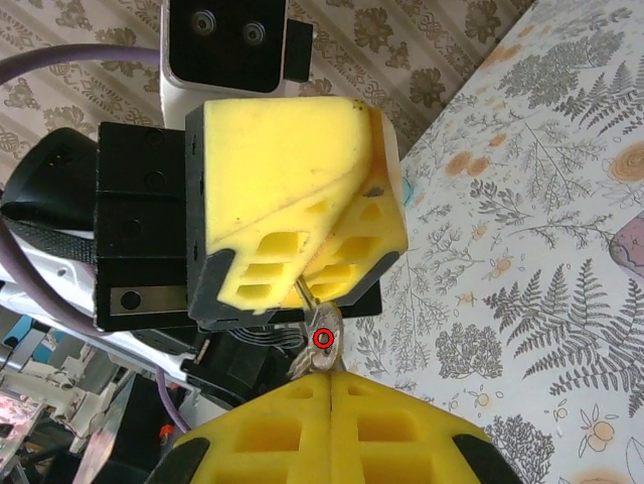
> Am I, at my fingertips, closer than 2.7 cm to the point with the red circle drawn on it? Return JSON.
{"result": true}
